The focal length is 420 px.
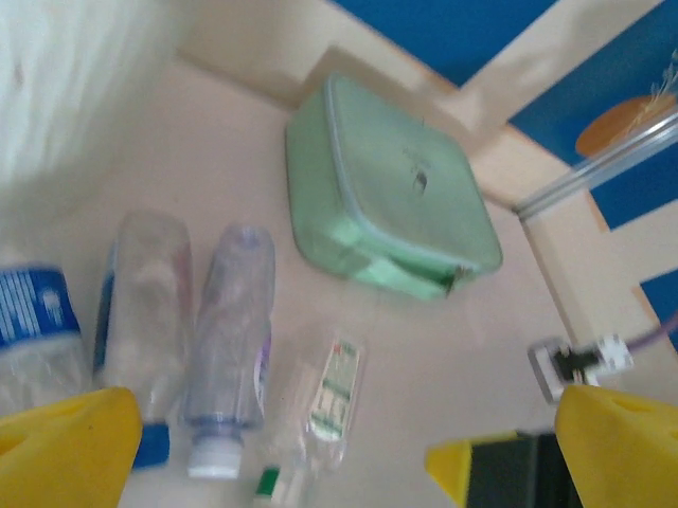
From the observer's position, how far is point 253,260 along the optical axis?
0.33 metres

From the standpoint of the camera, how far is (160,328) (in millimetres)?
262

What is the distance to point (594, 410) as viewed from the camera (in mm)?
80

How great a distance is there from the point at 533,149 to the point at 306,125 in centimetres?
49.2

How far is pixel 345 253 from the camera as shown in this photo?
1.366ft

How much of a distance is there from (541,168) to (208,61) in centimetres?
64.3

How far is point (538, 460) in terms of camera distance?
22.3cm

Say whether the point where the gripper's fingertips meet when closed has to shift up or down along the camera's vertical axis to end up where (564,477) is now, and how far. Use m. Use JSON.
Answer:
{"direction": "down", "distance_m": 0.085}

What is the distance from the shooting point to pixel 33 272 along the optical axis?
0.23 m

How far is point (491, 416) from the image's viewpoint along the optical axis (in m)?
0.51

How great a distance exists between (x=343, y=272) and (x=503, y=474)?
0.26 m

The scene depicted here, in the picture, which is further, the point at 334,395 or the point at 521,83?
the point at 521,83

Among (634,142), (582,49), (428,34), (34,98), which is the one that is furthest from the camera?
(634,142)

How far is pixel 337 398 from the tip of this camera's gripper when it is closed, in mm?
227

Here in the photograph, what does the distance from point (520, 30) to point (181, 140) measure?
44.9 cm

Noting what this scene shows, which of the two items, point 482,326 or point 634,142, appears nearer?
point 482,326

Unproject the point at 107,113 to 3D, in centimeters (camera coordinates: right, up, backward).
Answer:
(-12.5, 7.6, -22.3)

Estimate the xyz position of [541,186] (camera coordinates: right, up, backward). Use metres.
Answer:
(0.427, 0.141, -0.875)

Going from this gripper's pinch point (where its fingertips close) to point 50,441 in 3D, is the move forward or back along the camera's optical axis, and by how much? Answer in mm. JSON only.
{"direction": "back", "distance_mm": 25}

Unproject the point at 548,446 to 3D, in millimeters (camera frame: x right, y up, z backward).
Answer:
(114, -105, -225)

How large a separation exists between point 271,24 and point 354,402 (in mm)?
423

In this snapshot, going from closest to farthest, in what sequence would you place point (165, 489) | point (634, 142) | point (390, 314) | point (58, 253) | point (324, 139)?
point (165, 489), point (58, 253), point (324, 139), point (390, 314), point (634, 142)

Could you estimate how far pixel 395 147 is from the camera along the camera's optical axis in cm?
48.0

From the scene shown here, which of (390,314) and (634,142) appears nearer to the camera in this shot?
(390,314)

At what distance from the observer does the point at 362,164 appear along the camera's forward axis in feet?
1.38

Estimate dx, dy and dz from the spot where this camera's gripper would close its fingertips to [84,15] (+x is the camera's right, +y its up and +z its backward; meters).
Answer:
(-0.097, 0.124, -0.061)

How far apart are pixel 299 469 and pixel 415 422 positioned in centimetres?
14.9
